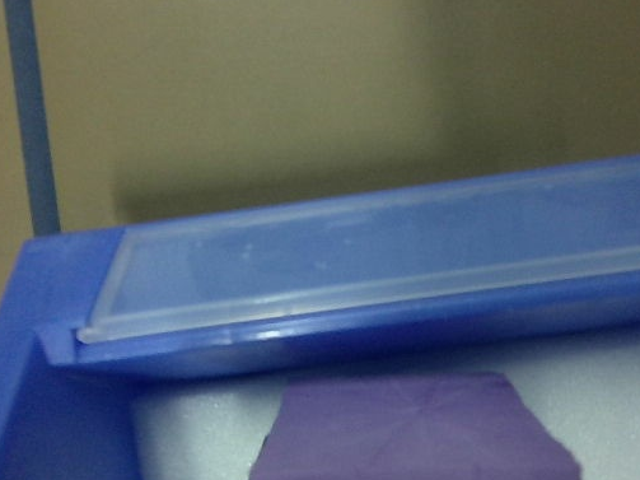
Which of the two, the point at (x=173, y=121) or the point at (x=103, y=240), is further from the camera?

The point at (x=173, y=121)

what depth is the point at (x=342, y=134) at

~20.6 cm

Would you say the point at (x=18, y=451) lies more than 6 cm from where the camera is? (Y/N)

Y

